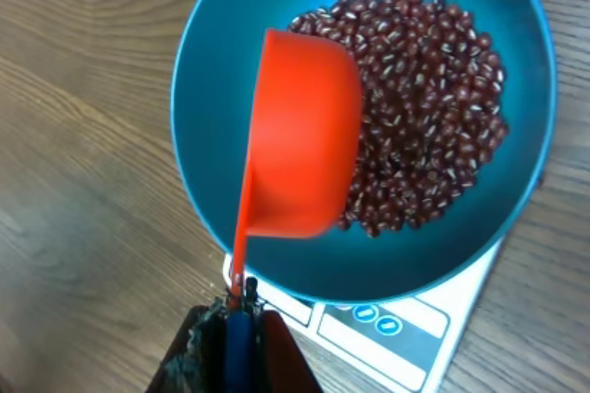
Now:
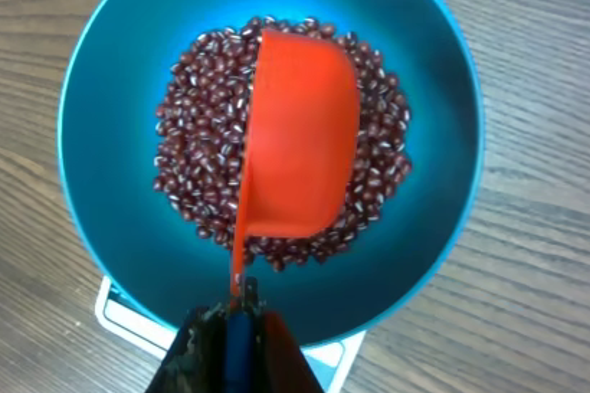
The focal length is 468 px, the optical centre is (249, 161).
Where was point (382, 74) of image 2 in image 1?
[472, 35]
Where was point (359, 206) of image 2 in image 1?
[451, 172]
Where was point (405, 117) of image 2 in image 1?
[498, 78]
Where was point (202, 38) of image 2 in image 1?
[296, 20]
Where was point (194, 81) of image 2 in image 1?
hidden
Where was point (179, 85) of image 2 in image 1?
hidden
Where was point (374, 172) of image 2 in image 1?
[465, 137]
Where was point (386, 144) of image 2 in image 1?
[477, 108]
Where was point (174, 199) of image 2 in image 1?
hidden
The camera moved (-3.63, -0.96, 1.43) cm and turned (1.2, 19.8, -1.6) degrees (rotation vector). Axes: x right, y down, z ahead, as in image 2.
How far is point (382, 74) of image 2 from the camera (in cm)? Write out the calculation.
In image 1: (472, 35)
Lens distortion: small
Without the rotation = (472, 35) rotated by (-1.2, -19.8, 1.6) degrees = (298, 60)
Shift in x = 298 - 382 = -84 px
Pixels from centre = 298 - 249 = 49 px
Depth = (focal length × move right - pixels from centre × move ahead) / shift = (468 × (-3.63) - 49 × 1.43) / (-84) = (-1698.84 - 70.07) / (-84) = -1768.91 / (-84) = 21.1 cm
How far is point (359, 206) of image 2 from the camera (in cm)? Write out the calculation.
In image 1: (451, 172)
Lens distortion: small
Without the rotation = (451, 172) rotated by (-1.2, -19.8, 1.6) degrees = (278, 184)
Shift in x = 278 - 359 = -81 px
Pixels from centre = 278 - 249 = 29 px
Depth = (focal length × move right - pixels from centre × move ahead) / shift = (468 × (-3.63) - 29 × 1.43) / (-81) = (-1698.84 - 41.47) / (-81) = -1740.31 / (-81) = 21.5 cm
